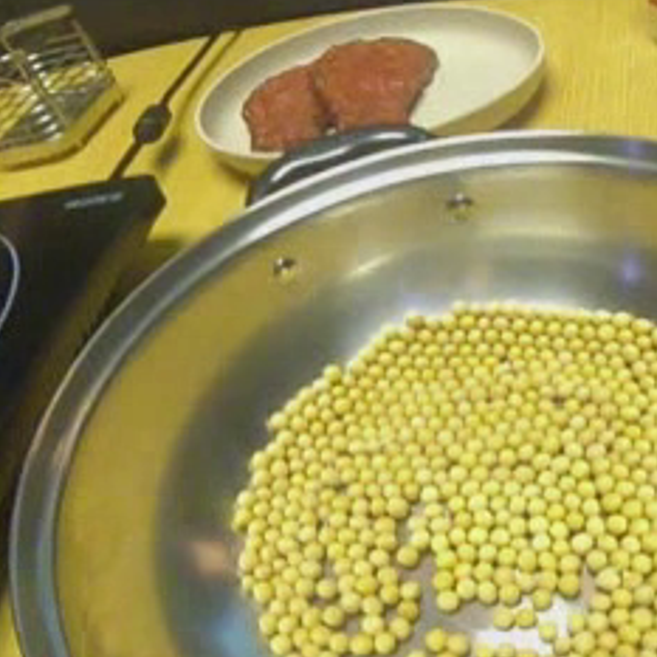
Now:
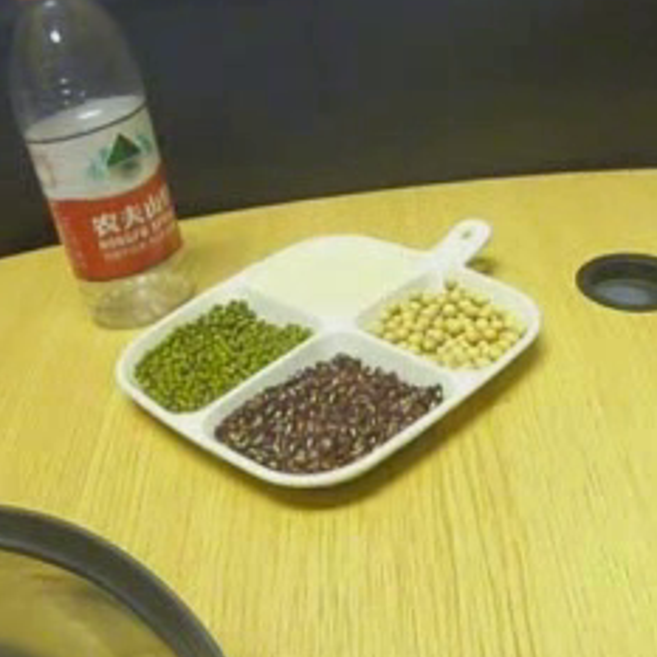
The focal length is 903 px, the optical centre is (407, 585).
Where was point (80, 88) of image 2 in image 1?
out of view
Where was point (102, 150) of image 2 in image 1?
out of view
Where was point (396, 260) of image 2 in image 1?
out of view
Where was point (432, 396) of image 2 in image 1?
out of view
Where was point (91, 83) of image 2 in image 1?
out of view
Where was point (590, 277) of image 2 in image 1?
out of view
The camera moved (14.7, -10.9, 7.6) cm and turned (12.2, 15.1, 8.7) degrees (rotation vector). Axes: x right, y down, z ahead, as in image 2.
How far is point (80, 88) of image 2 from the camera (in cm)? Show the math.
Match in image 1: out of view, so can't triangulate
Depth by eye ≈ 32.8 cm
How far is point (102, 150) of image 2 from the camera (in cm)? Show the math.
Match in image 1: out of view, so can't triangulate
Depth by eye ≈ 35.2 cm
